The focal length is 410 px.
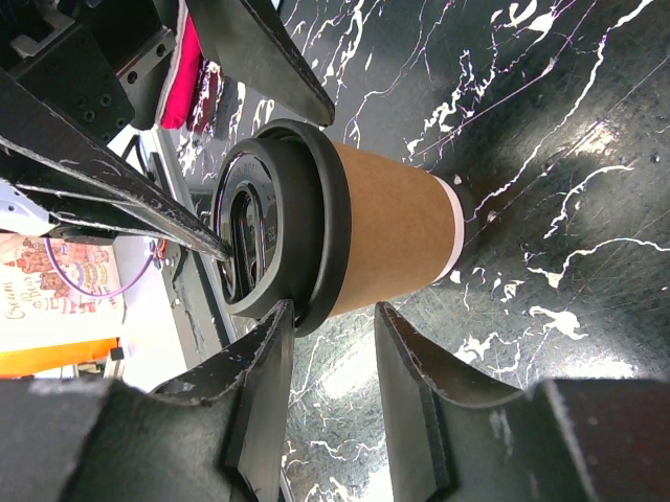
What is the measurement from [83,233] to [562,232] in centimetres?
52.3

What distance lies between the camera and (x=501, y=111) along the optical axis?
18.6 cm

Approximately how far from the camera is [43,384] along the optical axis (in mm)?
34

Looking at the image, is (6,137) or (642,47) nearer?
(6,137)

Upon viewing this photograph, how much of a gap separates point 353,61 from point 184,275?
376mm

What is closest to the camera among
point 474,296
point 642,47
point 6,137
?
point 6,137

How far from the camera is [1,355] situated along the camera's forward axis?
0.792m

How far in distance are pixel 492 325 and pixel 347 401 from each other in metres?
0.132

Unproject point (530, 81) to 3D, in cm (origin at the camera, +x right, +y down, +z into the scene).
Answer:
(8.2, -7.5, 17.5)

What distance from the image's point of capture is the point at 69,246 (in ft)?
2.841

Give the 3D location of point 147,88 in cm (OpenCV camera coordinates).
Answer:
(-21.8, -19.0, 46.2)

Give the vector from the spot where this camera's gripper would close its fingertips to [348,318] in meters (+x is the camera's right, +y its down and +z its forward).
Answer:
(0.008, 0.024, 0.131)

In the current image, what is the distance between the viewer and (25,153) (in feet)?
0.408

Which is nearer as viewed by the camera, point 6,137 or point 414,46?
point 6,137

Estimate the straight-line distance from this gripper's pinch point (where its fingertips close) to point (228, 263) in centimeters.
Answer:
5.6

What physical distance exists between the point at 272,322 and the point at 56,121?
3.57 inches

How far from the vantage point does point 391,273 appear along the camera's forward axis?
166 millimetres

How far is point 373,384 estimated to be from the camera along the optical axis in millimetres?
263

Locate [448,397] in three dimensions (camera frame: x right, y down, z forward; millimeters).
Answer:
(17, 22, 64)

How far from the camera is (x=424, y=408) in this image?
0.064m

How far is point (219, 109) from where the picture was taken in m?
0.433

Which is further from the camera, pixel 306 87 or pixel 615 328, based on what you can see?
pixel 306 87

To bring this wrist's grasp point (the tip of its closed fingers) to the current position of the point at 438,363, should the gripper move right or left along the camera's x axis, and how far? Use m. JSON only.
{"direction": "right", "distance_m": 0.023}

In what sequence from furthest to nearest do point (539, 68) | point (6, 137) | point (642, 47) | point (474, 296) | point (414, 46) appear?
point (414, 46)
point (474, 296)
point (539, 68)
point (642, 47)
point (6, 137)

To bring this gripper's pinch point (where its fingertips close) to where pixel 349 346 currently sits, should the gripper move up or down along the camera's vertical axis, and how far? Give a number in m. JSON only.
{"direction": "down", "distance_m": 0.043}

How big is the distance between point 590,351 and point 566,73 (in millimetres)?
112

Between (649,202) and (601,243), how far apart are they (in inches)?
0.83
